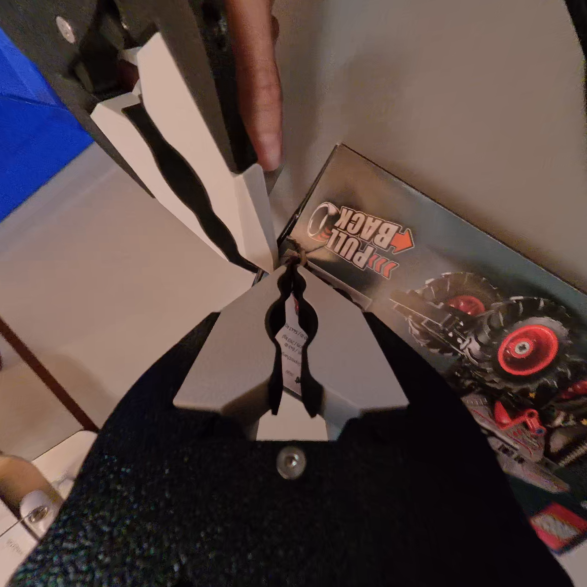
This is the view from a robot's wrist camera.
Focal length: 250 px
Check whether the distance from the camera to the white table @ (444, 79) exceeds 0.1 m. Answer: yes
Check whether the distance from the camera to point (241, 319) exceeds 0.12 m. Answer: no
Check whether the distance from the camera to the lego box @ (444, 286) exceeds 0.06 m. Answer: yes
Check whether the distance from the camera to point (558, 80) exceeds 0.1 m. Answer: yes
